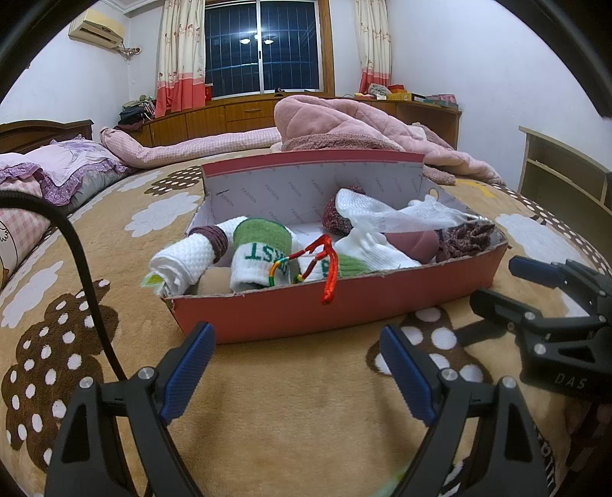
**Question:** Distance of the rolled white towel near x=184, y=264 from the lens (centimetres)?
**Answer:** It's about 13.2 cm away.

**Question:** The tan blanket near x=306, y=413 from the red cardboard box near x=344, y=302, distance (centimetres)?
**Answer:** approx 6.9 cm

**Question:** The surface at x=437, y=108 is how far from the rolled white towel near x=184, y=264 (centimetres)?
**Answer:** Roughly 215.1 cm.

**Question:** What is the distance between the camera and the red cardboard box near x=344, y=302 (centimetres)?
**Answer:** Estimated at 13.8 cm.

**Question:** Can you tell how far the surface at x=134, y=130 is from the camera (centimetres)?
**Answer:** It's 159.6 cm away.

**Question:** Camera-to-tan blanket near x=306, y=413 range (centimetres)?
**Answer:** Somewhere near 10.9 cm.

